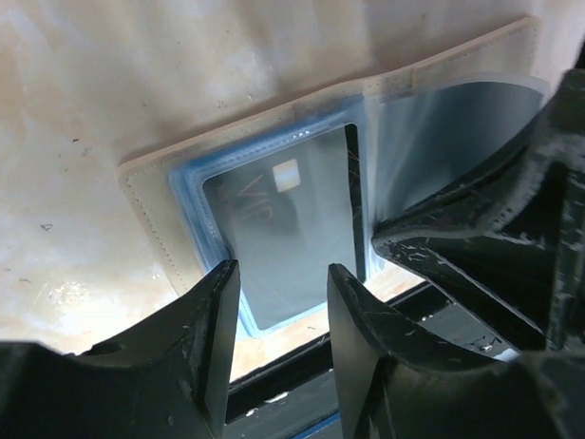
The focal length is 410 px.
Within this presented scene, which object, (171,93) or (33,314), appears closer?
(171,93)

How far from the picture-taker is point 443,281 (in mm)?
165

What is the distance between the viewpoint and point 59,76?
101 millimetres

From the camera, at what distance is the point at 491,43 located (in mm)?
153

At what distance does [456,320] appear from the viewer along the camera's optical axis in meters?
0.282

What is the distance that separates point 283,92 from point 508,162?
0.070 m

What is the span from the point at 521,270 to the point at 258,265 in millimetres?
90

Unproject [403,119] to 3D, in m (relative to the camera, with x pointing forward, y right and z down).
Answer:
(0.152, 0.041, -0.037)

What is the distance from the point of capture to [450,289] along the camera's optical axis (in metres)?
0.162

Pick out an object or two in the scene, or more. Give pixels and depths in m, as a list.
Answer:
- credit card (298, 220): 0.155 m

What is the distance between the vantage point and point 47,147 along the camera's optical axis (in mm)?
110

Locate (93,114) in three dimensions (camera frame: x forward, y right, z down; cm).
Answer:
(11.0, -5.4, -2.9)

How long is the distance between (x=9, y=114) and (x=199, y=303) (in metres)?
0.068

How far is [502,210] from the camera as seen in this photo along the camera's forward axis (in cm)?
9.4

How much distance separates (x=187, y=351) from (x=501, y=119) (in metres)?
0.159

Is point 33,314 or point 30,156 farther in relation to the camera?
point 33,314

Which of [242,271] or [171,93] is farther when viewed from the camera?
[242,271]

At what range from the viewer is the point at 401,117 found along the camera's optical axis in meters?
0.151
